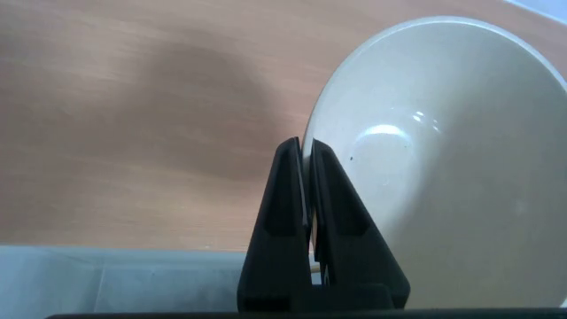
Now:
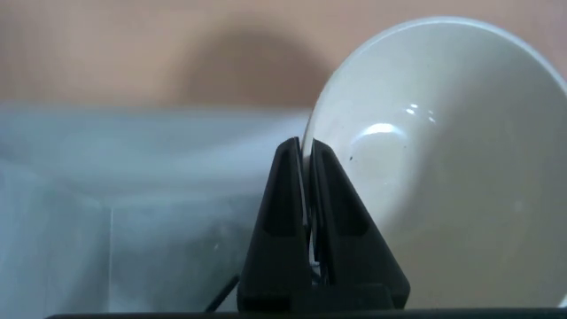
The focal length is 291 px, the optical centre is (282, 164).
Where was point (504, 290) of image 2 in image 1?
out of view
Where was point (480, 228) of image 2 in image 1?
out of view
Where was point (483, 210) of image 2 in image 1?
out of view
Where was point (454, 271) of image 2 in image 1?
out of view
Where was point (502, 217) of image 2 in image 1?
out of view
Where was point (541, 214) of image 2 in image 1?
out of view
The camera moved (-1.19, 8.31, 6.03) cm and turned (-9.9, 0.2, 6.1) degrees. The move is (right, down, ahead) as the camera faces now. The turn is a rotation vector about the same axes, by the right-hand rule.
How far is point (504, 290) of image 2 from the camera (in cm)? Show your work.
Match in image 1: out of view, so can't triangulate
Estimated depth ≈ 14.2 cm
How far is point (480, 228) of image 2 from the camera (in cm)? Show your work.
Match in image 1: out of view, so can't triangulate
Estimated depth ≈ 16.4 cm
